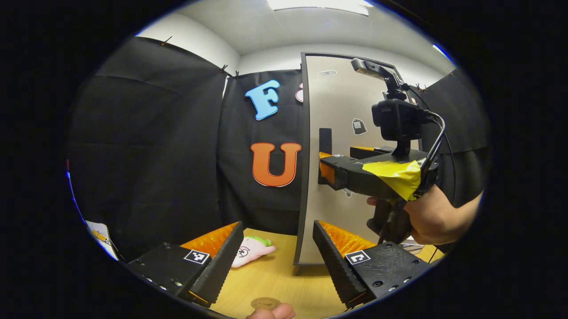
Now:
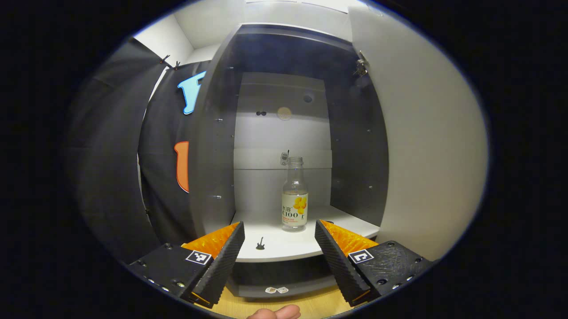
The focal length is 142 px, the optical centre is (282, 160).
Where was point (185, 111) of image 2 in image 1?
[257, 117]
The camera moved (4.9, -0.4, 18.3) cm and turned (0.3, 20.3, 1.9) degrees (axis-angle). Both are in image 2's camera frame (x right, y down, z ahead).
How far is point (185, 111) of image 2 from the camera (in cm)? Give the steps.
In image 1: (257, 117)
Lens distortion: too large to triangulate
Depth ≈ 57.5 cm
